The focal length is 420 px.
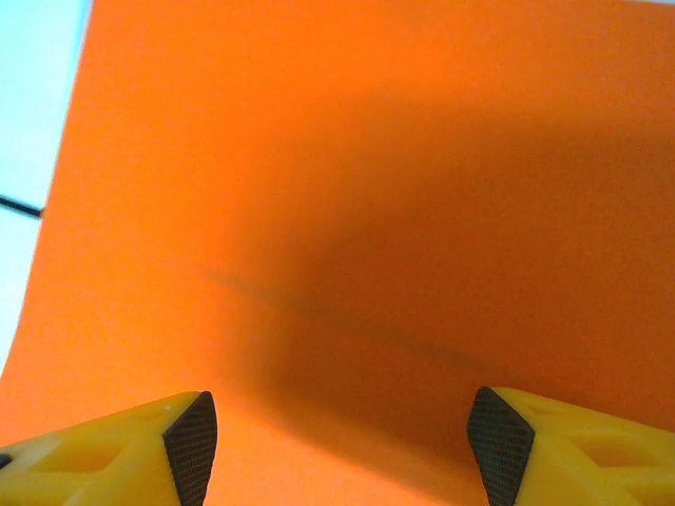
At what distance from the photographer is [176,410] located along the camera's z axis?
79mm

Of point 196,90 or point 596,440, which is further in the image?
point 196,90

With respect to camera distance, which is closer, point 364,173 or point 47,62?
point 364,173

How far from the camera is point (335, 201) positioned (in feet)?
0.35

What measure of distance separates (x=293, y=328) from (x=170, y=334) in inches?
1.61

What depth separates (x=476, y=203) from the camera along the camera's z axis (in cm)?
9.5

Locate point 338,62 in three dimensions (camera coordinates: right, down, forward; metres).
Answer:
(0.000, -0.049, 0.104)

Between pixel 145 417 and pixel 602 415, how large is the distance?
0.08 m

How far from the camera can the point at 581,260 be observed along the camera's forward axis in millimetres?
88

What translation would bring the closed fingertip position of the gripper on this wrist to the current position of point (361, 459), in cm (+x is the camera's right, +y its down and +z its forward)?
(0.4, 1.7, 1.2)

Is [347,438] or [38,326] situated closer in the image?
[347,438]

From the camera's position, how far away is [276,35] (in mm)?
109

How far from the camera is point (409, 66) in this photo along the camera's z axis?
9.9cm

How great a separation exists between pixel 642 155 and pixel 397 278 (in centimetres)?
5.7

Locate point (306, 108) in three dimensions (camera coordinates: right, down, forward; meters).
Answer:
(-0.008, -0.039, 0.108)

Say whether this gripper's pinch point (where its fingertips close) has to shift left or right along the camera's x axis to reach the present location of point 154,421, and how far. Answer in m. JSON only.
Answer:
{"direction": "left", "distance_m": 0.035}

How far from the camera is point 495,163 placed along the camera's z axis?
9.3 centimetres

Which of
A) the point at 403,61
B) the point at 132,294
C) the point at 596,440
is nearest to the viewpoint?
the point at 596,440

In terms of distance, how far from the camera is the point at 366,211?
0.338 feet

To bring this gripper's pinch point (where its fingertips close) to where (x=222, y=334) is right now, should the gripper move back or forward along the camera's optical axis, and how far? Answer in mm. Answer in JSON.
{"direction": "forward", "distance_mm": 25}

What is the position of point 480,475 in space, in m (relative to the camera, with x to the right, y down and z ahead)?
(0.034, 0.051, 0.097)

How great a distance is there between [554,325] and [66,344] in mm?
147

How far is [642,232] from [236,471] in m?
0.12

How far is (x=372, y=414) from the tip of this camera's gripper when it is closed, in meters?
0.01

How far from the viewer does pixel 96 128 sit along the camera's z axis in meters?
0.13

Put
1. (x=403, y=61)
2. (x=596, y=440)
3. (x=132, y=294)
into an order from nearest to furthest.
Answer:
(x=596, y=440)
(x=403, y=61)
(x=132, y=294)
